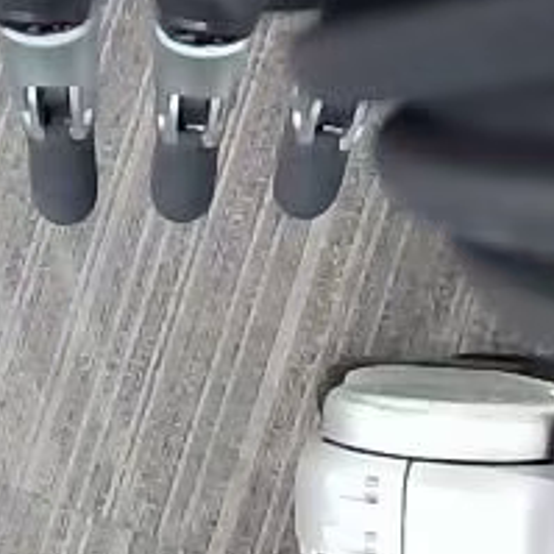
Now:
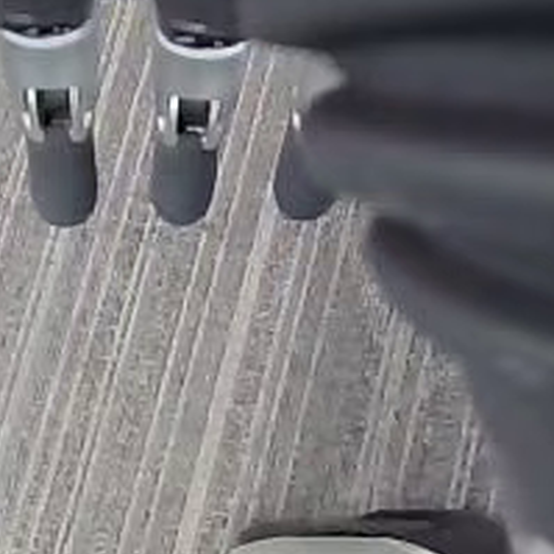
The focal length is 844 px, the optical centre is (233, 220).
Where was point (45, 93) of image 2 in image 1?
on the gripper
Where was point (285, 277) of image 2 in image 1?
hidden
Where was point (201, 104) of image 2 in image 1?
on the gripper
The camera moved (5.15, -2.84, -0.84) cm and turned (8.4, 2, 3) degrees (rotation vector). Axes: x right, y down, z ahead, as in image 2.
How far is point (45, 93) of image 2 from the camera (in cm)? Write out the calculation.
Match in image 1: it moves with the camera, so can't triangulate
Depth by eye ≈ 20.2 cm
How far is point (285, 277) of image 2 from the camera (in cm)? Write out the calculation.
Match in image 1: hidden, so can't triangulate
Depth by eye ≈ 60.6 cm
